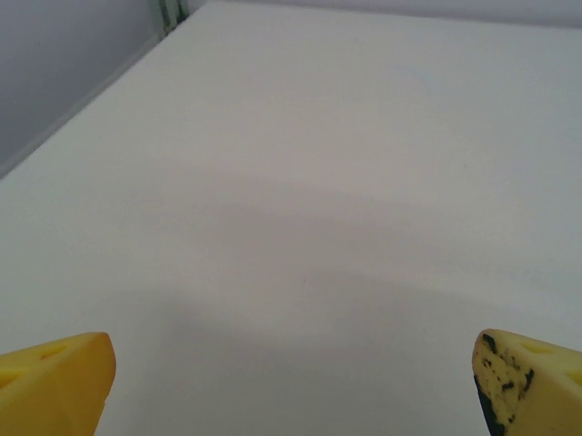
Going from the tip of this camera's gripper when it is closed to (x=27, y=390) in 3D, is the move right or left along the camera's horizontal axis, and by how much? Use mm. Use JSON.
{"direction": "left", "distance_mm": 52}

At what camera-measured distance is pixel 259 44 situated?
35.0 cm

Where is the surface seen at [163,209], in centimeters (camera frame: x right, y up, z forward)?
(-7.3, 0.5, 20.8)

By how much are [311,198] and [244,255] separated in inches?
2.13

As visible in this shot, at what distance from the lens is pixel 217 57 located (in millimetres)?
334

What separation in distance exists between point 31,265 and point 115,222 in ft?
0.15

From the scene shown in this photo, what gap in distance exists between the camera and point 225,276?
0.18 m

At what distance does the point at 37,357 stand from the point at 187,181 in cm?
15.5

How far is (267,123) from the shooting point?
0.26m

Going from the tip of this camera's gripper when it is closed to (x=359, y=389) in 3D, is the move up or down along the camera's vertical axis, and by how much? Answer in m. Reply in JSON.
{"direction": "down", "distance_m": 0.033}

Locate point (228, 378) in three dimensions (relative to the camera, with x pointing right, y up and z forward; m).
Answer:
(-0.024, -0.065, 0.145)

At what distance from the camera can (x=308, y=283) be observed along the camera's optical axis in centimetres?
17.3

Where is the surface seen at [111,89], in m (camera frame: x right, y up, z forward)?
(-0.151, 0.110, 0.302)

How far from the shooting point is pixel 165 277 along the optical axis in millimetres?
177

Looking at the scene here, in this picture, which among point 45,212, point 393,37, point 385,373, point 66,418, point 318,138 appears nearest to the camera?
point 66,418

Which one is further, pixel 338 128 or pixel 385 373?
pixel 338 128

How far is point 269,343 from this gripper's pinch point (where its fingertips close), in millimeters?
65

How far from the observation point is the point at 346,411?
0.443ft

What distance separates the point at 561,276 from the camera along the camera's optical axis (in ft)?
0.56

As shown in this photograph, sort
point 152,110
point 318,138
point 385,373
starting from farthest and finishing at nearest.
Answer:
point 152,110 → point 318,138 → point 385,373

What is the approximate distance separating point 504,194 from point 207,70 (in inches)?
10.07

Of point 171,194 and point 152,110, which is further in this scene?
point 152,110

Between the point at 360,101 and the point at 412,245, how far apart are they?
0.460 ft

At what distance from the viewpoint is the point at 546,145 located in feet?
0.77

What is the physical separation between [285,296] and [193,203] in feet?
0.27

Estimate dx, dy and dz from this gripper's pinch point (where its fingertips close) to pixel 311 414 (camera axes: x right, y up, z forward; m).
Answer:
(0.007, -0.040, 0.042)
